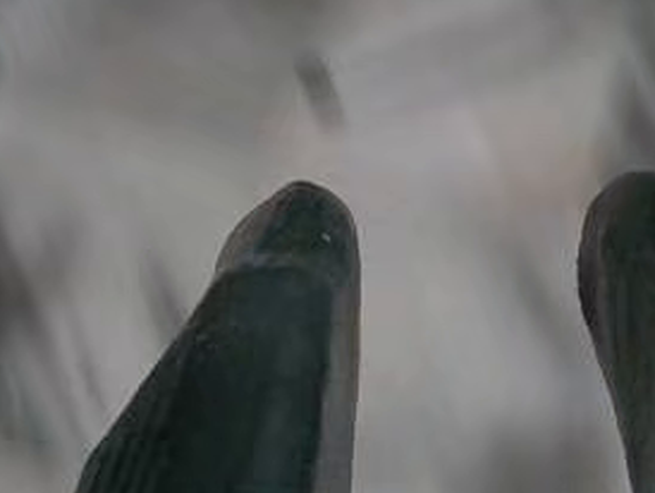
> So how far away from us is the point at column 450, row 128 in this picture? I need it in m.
0.844 m
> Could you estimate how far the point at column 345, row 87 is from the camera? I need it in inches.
34.4 in
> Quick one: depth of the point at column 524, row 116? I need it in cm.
84.1 cm
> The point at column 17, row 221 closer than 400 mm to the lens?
no
